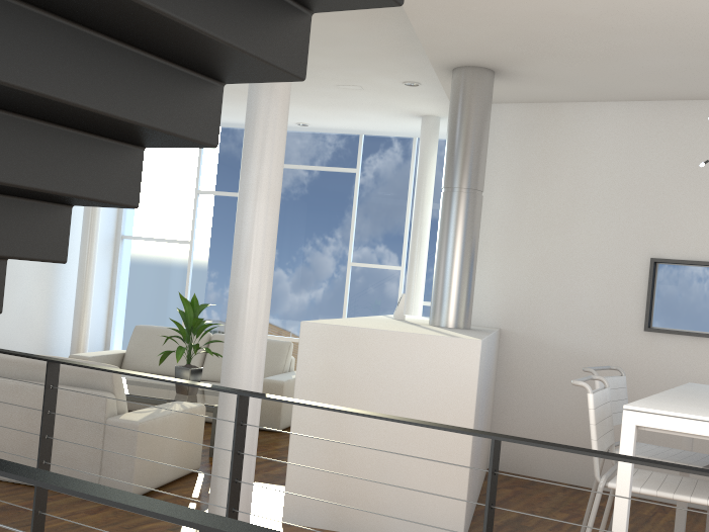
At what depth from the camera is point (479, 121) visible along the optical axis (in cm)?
466

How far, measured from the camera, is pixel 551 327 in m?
5.25

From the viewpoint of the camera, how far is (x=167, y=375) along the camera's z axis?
259 inches

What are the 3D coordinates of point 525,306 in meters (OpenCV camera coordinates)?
(1.01, 0.24, 5.33)

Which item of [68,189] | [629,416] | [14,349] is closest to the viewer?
[68,189]

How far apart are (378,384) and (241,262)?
92 centimetres

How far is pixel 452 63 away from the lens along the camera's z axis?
4.64 metres

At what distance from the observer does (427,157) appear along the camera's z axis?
23.2 ft

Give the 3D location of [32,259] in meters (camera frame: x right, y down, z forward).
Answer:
(-0.87, -0.02, 2.41)

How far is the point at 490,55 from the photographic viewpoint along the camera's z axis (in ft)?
14.5

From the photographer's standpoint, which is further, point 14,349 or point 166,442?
point 14,349

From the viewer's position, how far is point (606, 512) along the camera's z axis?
3.30 metres

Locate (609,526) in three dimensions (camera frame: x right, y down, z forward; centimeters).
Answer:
(113, 116, 399)

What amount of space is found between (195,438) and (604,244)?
8.28ft

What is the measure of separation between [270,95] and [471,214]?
185 cm

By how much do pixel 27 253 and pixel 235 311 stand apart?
0.83 m

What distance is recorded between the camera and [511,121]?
5.45 m

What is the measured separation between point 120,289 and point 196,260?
0.84 metres

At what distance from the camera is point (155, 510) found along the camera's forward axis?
110 centimetres

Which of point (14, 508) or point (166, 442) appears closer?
point (14, 508)

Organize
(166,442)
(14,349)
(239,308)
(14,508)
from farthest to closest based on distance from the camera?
(14,349), (166,442), (14,508), (239,308)

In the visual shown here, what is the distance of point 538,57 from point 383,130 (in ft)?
11.9

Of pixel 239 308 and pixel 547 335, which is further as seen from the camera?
pixel 547 335
